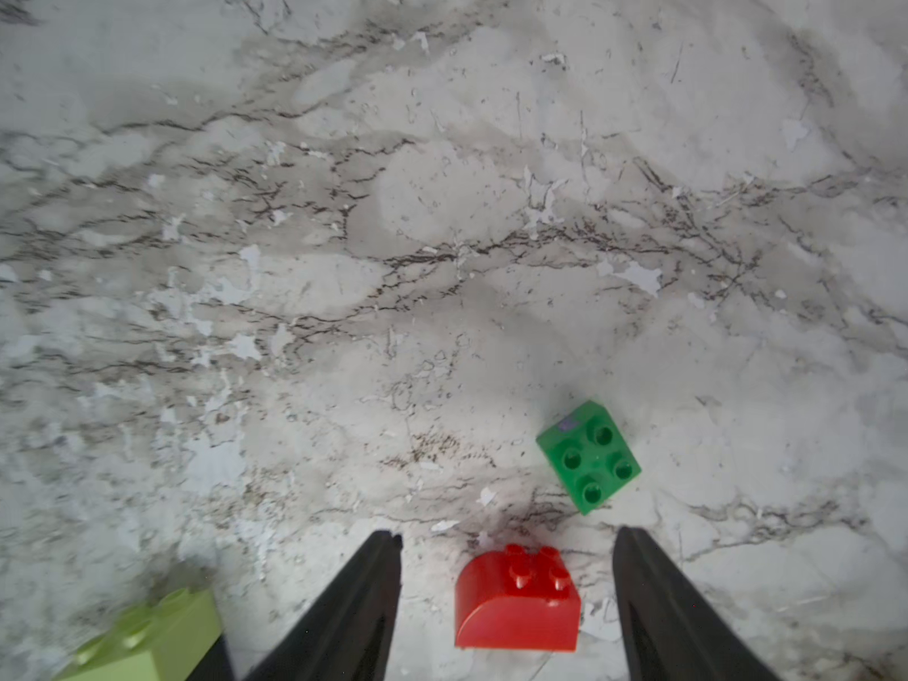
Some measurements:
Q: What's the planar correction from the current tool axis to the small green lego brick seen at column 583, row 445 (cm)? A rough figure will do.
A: Right: 4 centimeters, then down: 2 centimeters
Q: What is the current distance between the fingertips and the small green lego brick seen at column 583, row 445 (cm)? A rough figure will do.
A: About 7 centimeters
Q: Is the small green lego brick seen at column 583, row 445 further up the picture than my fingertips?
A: Yes
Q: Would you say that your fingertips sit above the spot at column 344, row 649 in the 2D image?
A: Yes
